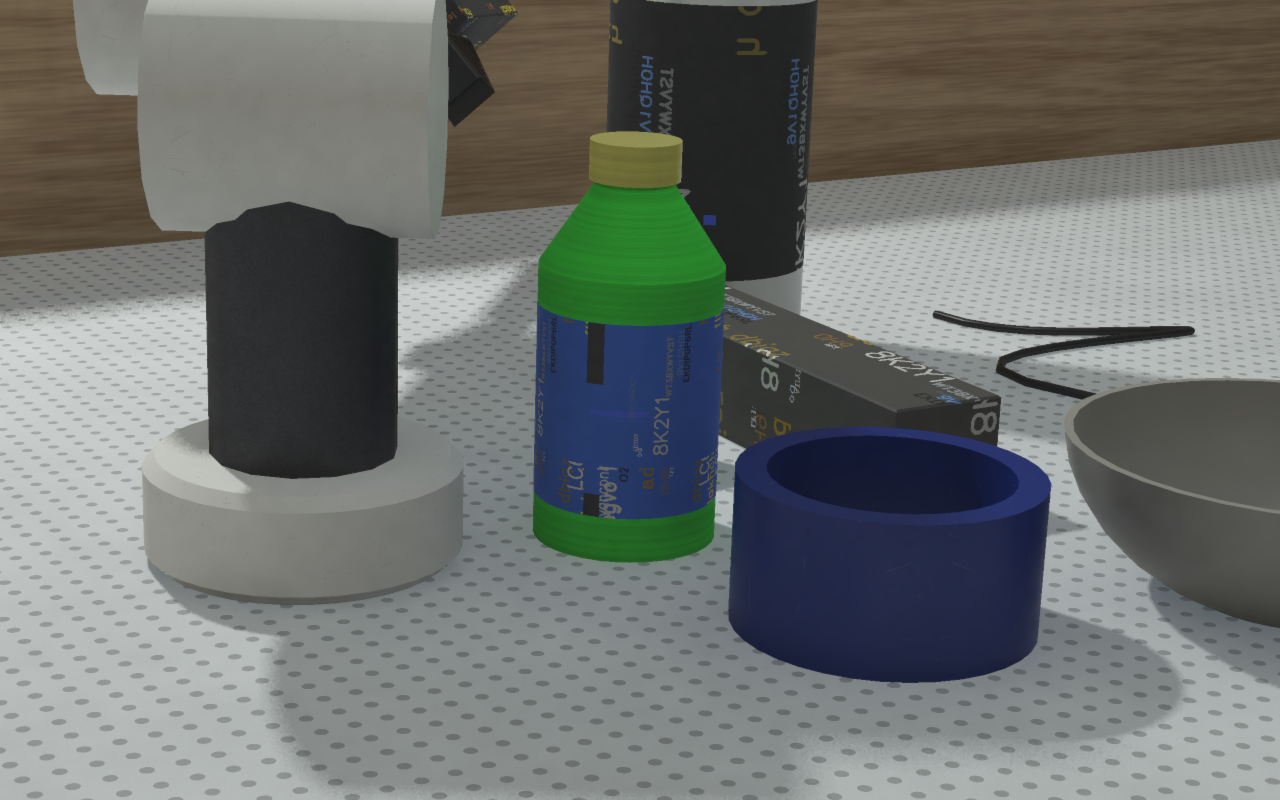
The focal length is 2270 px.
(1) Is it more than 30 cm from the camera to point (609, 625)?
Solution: Yes.
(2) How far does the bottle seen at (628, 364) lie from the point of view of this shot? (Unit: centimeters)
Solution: Roughly 72.3 cm.
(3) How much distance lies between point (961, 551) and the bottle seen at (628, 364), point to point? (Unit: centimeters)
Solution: Roughly 13.4 cm.
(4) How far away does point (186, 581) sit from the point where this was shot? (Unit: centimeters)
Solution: Roughly 70.1 cm.
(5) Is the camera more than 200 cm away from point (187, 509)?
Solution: No.
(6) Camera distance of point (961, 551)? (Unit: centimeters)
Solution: Roughly 64.5 cm.
